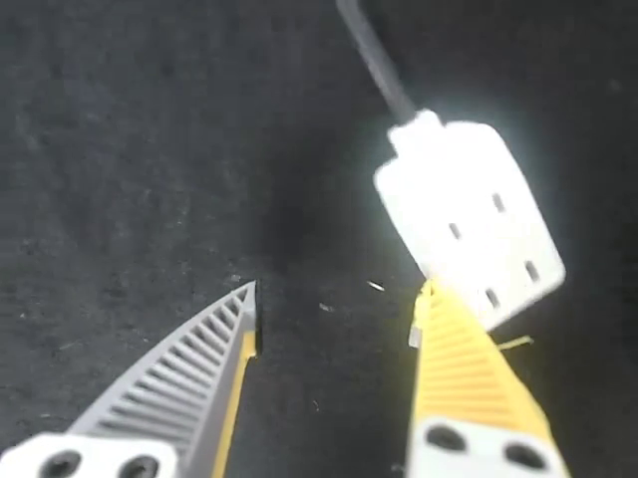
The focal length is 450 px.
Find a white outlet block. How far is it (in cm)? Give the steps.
Location: (457, 198)
Edge pixels: (412, 120), (522, 309)
Size in the image = √((522 - 412)² + (309 - 120)²) = 219 px
True size ≈ 5.4 cm
Depth = focal length · true size / size in the image = 450 · 5.4 / 219 = 11.1 cm
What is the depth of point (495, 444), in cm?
7.2
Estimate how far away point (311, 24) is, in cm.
11.3
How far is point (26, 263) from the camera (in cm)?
13.2
